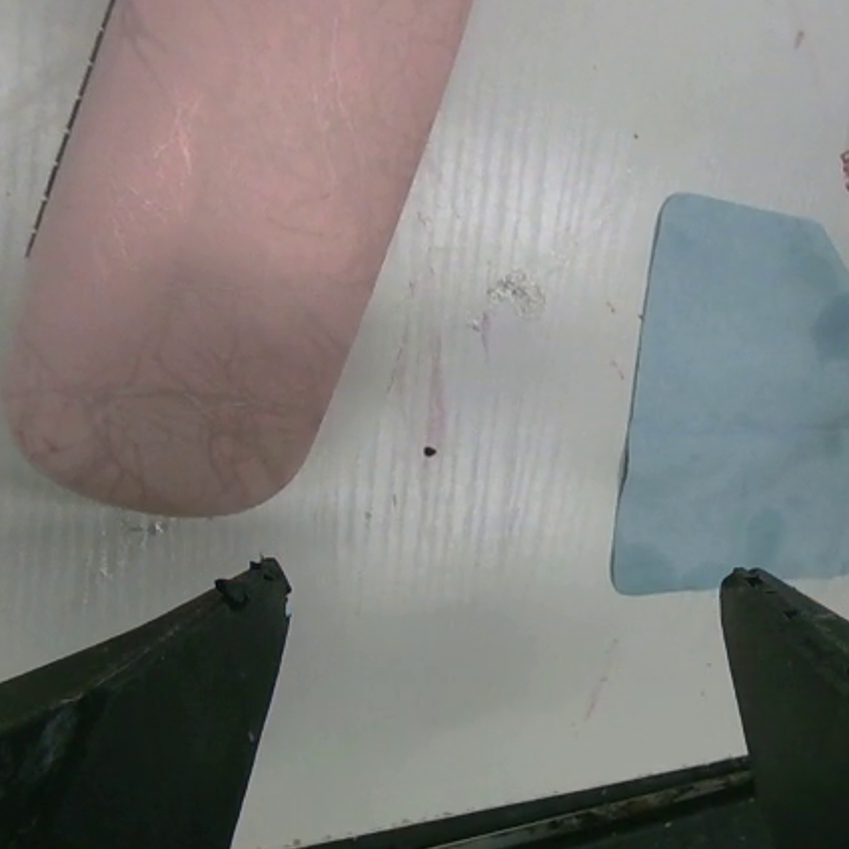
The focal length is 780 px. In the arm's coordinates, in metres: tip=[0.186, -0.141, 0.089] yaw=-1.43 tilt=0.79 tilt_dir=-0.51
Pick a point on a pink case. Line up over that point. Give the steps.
Pink case: pixel (240, 164)
Spot straight below the gripper: (369, 488)
Error right in the picture: about -0.033 m
Error up in the picture: about 0.077 m
Picture right, in the arm's axes = (cos(yaw), sin(yaw)) = (cos(-1.43), sin(-1.43)) = (0.140, -0.990)
Picture up, in the arm's axes = (-sin(yaw), cos(yaw)) = (0.990, 0.140)
Move = error right * picture right + error up * picture up = -0.033 * (0.140, -0.990) + 0.077 * (0.990, 0.140) = (0.072, 0.043) m
Goal = tip + move = (0.186, -0.141) + (0.072, 0.043) = (0.258, -0.098) m
Length of the move = sqrt(0.072^2 + 0.043^2) = 0.084 m
Lined up before moving (within 0.02 m)? 0.084 >= 0.02, so no
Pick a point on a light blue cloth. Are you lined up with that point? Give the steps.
Light blue cloth: pixel (772, 396)
Spot straight below the gripper: (369, 488)
Error right in the picture: about 0.150 m
Error up in the picture: about 0.013 m
Picture right, in the arm's axes = (cos(yaw), sin(yaw)) = (cos(-1.43), sin(-1.43)) = (0.140, -0.990)
Picture up, in the arm's axes = (-sin(yaw), cos(yaw)) = (0.990, 0.140)
Move = error right * picture right + error up * picture up = 0.150 * (0.140, -0.990) + 0.013 * (0.990, 0.140) = (0.034, -0.147) m
Goal = tip + move = (0.186, -0.141) + (0.034, -0.147) = (0.220, -0.288) m
Length of the move = sqrt(0.034^2 + (-0.147)^2) = 0.151 m
Lined up (within 0.02 m)? 0.151 >= 0.02, so no
